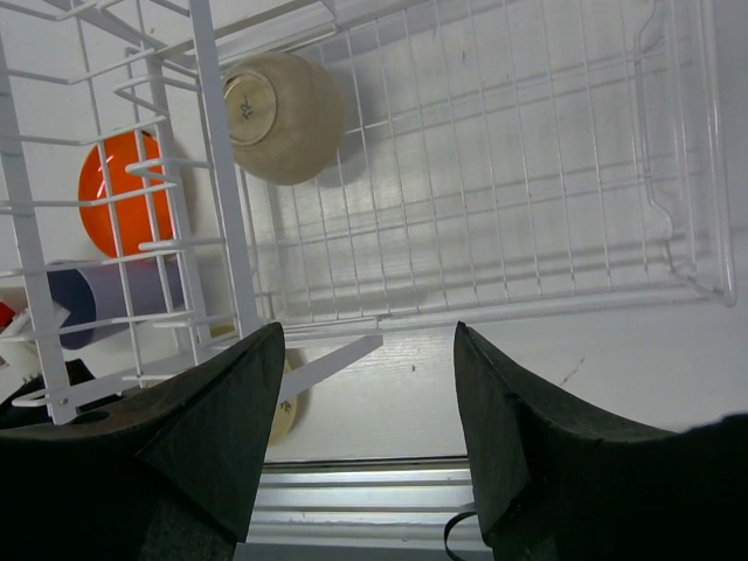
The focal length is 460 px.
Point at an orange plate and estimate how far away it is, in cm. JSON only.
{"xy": [120, 149], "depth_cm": 53.9}
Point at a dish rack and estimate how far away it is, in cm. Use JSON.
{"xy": [528, 166], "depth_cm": 40.4}
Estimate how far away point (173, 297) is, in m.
0.523
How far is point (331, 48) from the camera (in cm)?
44.6
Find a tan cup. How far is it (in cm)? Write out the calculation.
Location: (284, 104)
Edge pixels: (277, 52), (296, 182)
Size in the image = √((296 - 277)² + (182 - 52)²) = 131 px
True size ≈ 10.6 cm
Depth = focal length × true size / size in the image = 460 × 10.6 / 131 = 37.2 cm
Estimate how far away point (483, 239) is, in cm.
42.5
